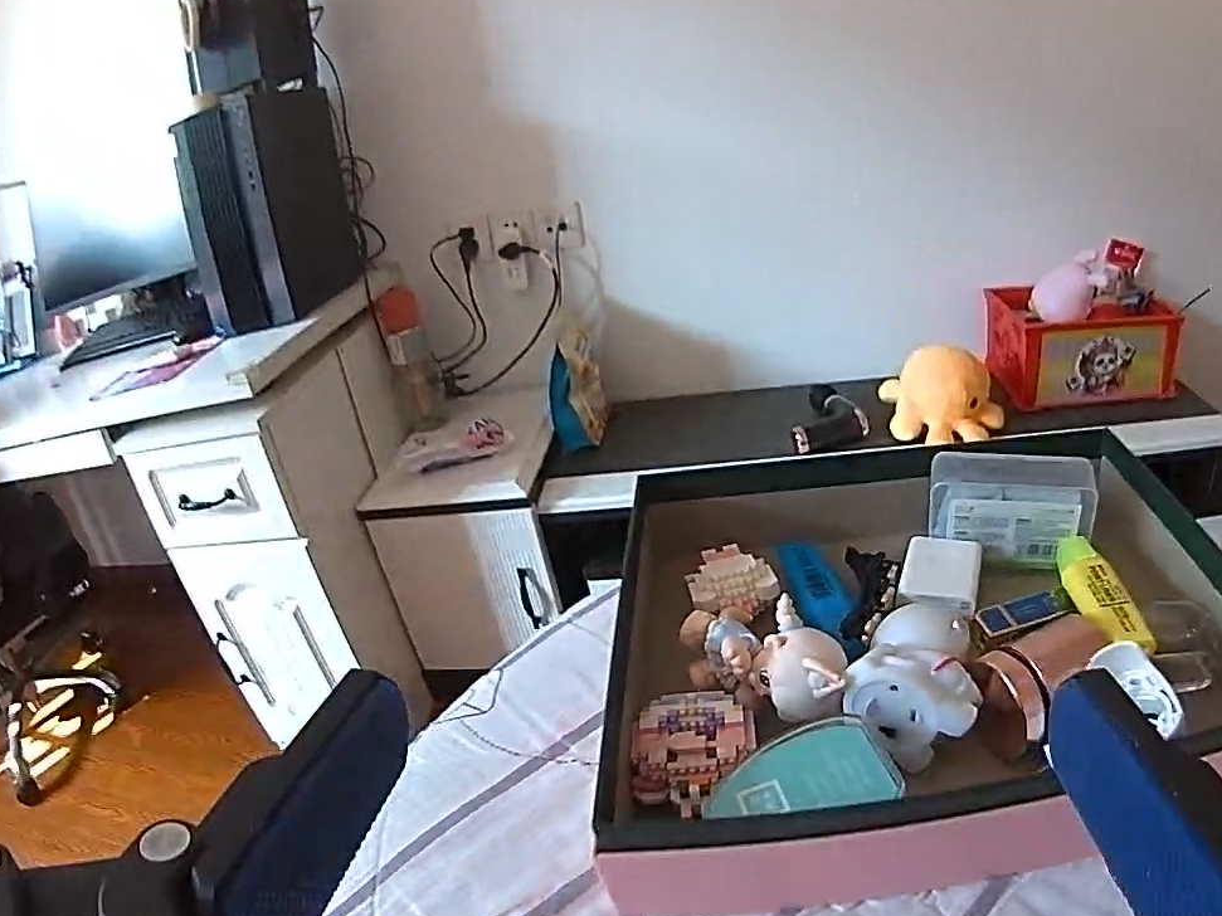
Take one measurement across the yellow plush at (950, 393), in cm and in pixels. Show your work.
True size ≈ 16.3 cm
Edge pixels: (895, 412), (989, 381)
Size in the image = √((989 − 895)² + (412 − 381)²) = 99 px
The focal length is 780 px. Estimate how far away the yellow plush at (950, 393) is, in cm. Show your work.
Depth = focal length × true size / size in the image = 780 × 16.3 / 99 = 128.4 cm
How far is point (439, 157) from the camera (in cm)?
127.7
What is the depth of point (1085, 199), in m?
1.32
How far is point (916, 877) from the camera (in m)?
0.24
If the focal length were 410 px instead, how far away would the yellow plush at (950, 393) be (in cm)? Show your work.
Depth = focal length × true size / size in the image = 410 × 16.3 / 99 = 67.5 cm
